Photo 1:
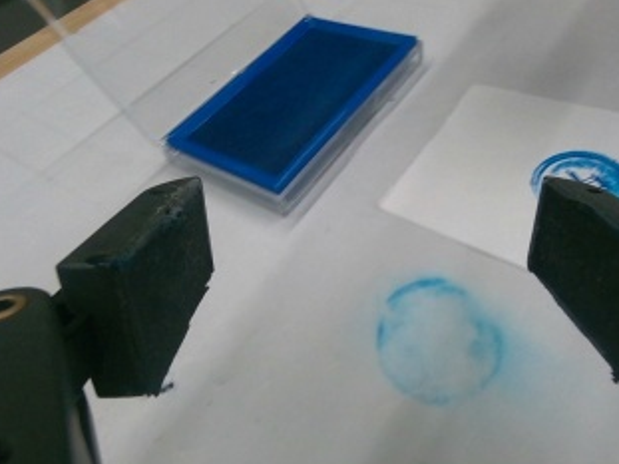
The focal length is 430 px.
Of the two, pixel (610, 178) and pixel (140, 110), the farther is pixel (140, 110).
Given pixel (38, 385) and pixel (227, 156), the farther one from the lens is pixel (227, 156).
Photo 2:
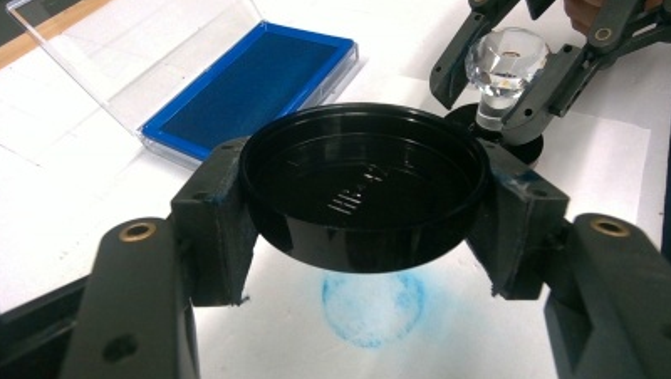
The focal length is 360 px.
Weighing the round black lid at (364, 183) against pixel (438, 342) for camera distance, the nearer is the round black lid at (364, 183).
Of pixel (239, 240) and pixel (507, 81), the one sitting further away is pixel (507, 81).
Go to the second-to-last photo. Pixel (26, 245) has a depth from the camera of 9.3 inches.
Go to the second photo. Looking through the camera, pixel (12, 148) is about 10.2 inches away.
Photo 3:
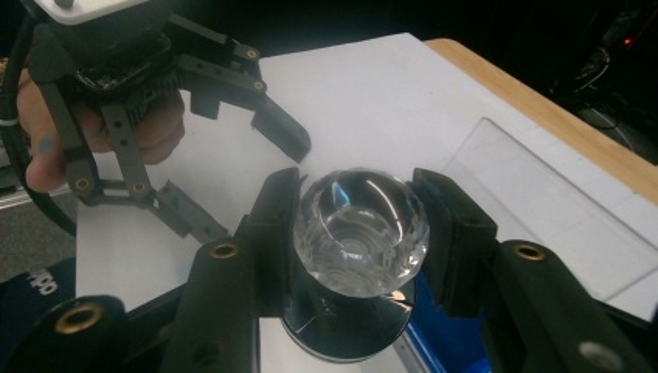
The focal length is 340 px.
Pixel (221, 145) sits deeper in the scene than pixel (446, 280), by 10.6 inches.
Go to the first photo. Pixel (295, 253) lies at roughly 7.6 inches from the camera.
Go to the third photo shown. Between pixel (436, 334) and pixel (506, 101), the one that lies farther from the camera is pixel (506, 101).
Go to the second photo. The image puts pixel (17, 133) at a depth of 10.6 inches.
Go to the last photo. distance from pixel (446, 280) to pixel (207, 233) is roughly 4.7 inches
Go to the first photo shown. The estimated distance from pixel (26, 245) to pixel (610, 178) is 11.3 inches.
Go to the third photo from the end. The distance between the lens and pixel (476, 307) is 6.3 inches.
